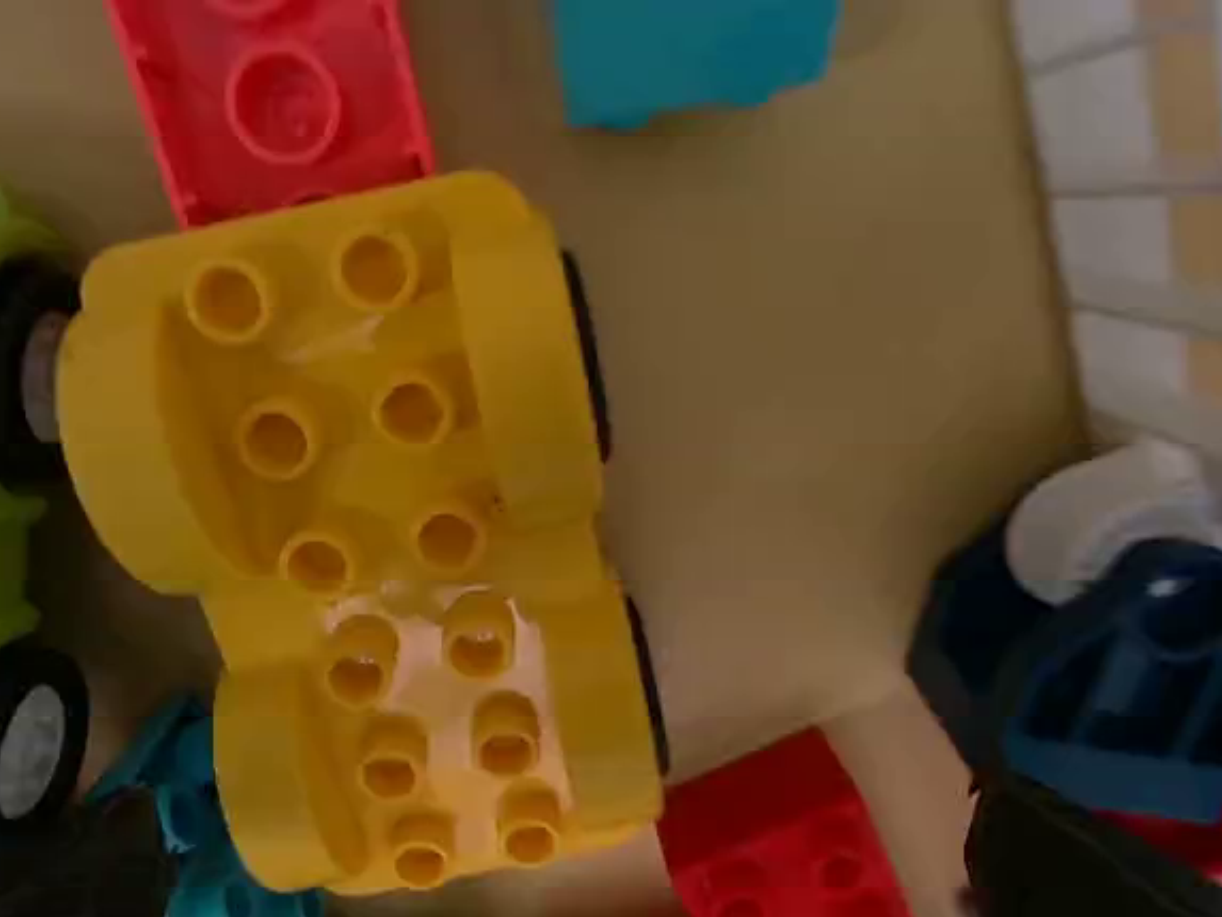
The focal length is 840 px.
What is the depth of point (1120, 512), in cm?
10.6
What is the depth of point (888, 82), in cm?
11.4
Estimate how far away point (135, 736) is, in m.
0.13
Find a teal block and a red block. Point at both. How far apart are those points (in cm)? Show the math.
Teal block: at (696, 47), depth ~ 9.7 cm
Red block: at (269, 97), depth ~ 9.9 cm
Offset across the image ~ 5.1 cm
Depth offset = 9.9 - 9.7 = 0.2 cm
Total distance = sqrt(offset across the image**2 + depth offset**2) = sqrt(5.1**2 + 0.2**2) = 5.1 cm
